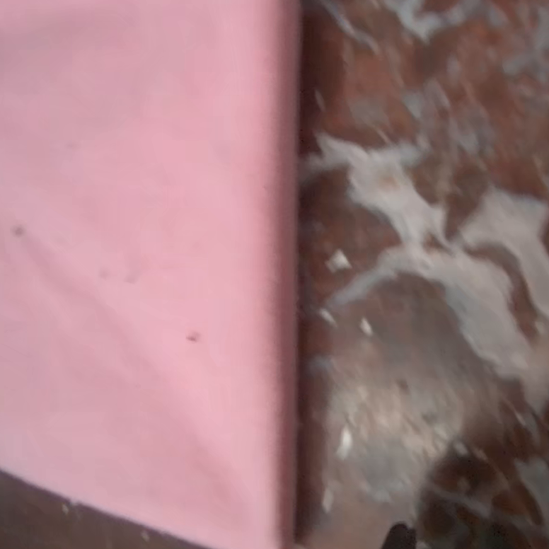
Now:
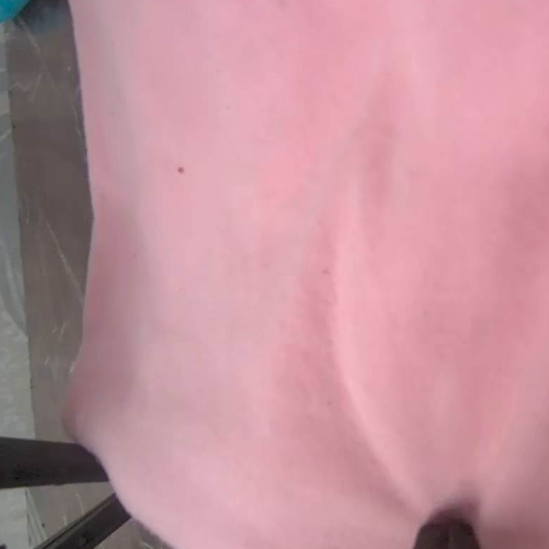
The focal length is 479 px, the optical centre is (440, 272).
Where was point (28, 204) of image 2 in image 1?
out of view
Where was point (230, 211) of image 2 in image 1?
out of view
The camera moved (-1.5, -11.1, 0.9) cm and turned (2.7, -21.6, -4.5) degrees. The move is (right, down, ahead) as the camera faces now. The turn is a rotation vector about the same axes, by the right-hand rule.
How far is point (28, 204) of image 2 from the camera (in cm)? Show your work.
Match in image 1: out of view, so can't triangulate
Depth by eye ≈ 42.3 cm
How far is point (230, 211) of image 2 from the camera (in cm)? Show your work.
Match in image 1: out of view, so can't triangulate
Depth by eye ≈ 11.5 cm
